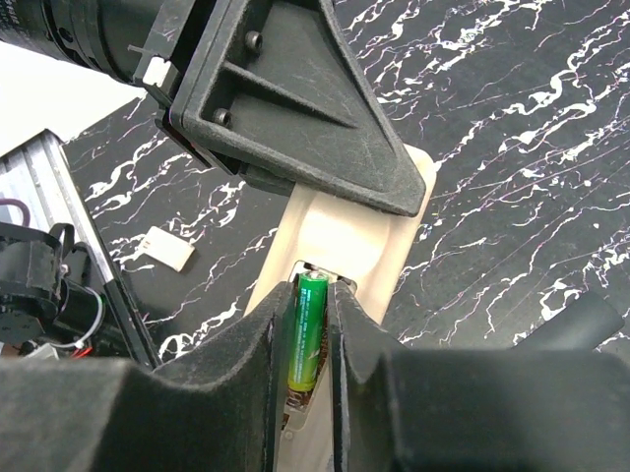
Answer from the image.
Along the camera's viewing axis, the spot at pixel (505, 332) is 37cm out.
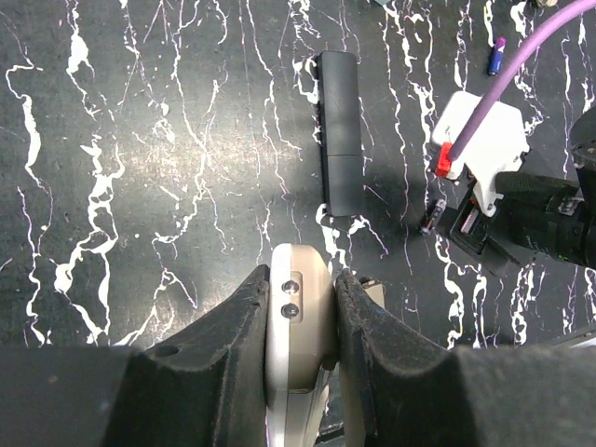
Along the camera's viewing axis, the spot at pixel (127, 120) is 31cm out.
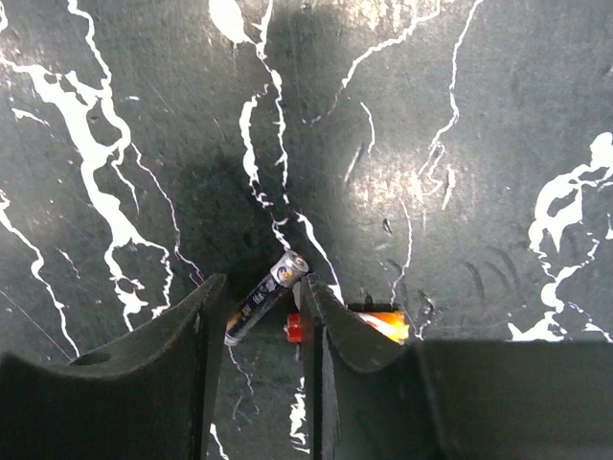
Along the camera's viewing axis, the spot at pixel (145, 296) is 15cm out.
